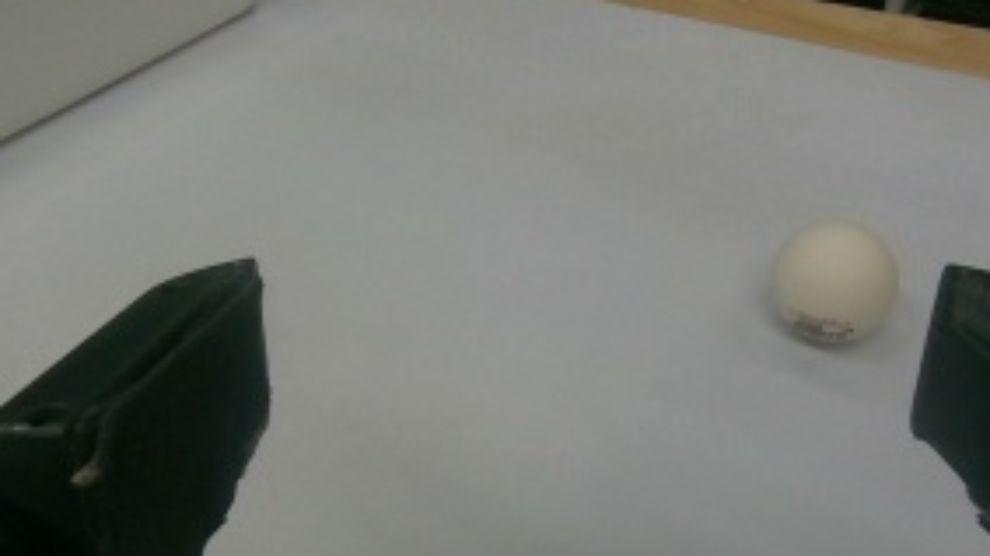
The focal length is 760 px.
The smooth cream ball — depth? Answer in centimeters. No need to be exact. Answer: 24 cm.
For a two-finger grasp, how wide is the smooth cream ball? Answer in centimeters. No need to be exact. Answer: 4 cm.
